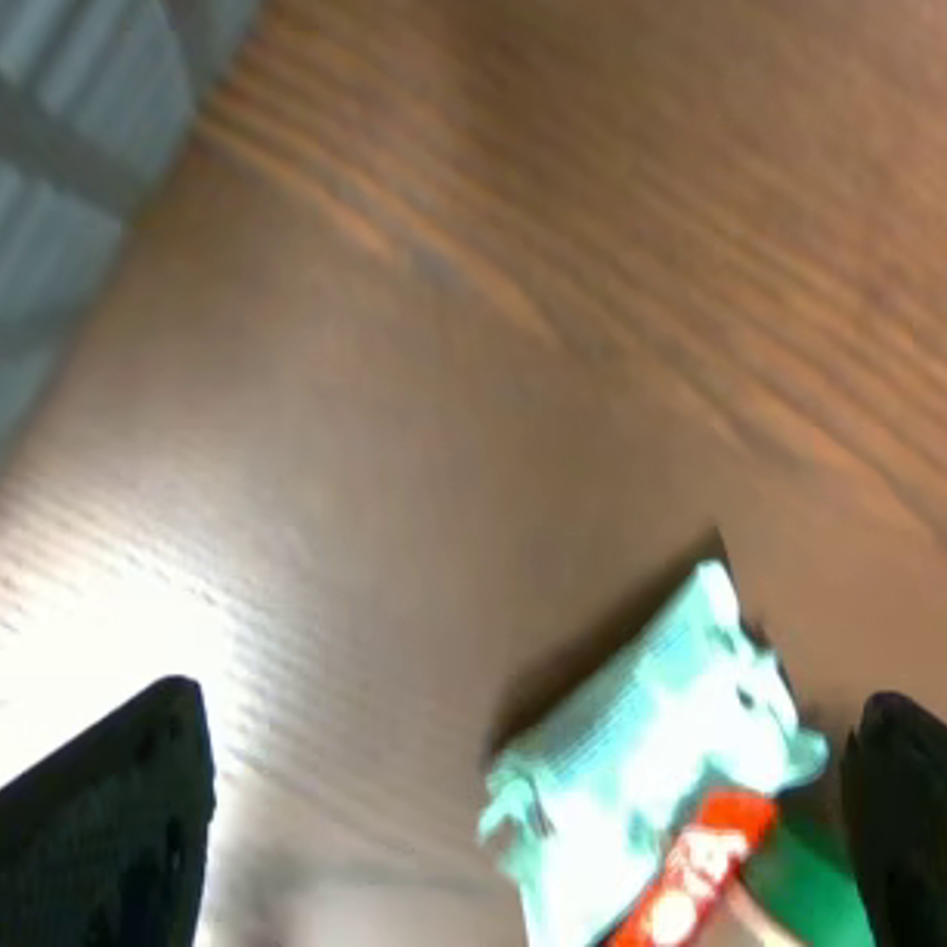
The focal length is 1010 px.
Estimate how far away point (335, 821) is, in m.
0.345
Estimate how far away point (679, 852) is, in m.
0.332
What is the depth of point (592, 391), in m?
0.352
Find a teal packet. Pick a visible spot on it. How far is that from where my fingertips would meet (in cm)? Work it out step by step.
Where the fingertips would meet: pixel (514, 747), depth ≈ 9.5 cm
Teal packet: pixel (673, 728), depth ≈ 33.3 cm
Forward = object depth - fingertip depth = 33.3 - 9.5 = 23.8 cm
Right of the fingertips ≈ 5.0 cm
Down from the fingertips ≈ 7.8 cm
Distance = √(forward² + right² + down²) = √(23.8² + 5.0² + 7.8²) = 25.5 cm
